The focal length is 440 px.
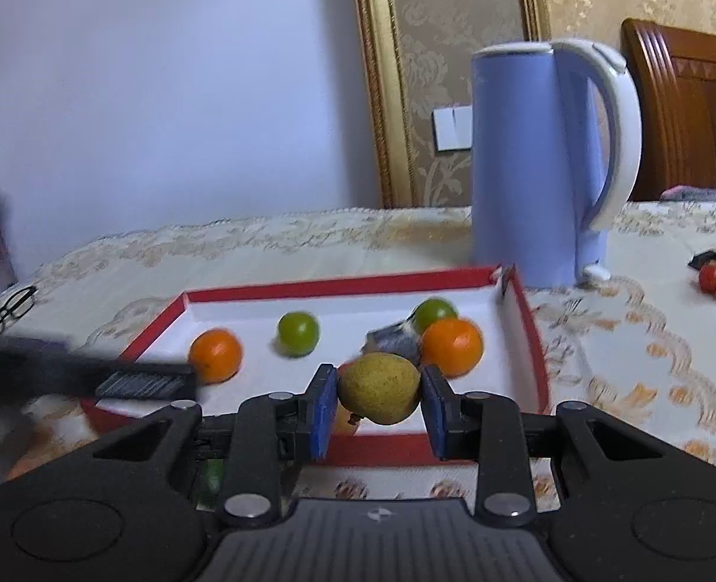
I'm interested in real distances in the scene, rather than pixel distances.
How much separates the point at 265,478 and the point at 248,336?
1.114 ft

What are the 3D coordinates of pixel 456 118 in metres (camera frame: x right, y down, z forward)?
(0.206, -0.361, 0.864)

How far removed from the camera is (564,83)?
323 mm

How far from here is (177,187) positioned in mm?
1039

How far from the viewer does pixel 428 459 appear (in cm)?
22.7

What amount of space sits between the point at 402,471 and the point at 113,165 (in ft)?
3.67

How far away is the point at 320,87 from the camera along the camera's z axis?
93.5cm

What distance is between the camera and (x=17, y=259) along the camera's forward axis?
3.722 feet

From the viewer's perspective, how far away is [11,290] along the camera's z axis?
0.66 meters

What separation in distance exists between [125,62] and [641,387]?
3.977 feet

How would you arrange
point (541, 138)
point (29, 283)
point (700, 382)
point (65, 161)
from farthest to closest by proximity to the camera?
point (65, 161), point (29, 283), point (541, 138), point (700, 382)

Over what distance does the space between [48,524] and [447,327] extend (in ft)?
0.90

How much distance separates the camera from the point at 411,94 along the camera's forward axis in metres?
0.85

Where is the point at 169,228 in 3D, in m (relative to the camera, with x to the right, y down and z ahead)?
(-0.371, -0.119, 0.813)

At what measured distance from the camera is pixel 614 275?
0.40 meters

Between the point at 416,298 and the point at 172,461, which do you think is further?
the point at 416,298

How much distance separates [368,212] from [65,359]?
60.5 centimetres

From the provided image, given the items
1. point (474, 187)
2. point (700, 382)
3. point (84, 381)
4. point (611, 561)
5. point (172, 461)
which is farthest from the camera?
point (474, 187)

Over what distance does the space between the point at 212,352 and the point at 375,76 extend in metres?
0.71

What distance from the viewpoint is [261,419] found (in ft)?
0.28

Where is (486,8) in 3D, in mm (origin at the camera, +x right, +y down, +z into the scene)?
(268, -595, 770)

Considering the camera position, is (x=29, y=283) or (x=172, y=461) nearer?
(x=172, y=461)

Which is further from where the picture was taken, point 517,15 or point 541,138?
point 517,15
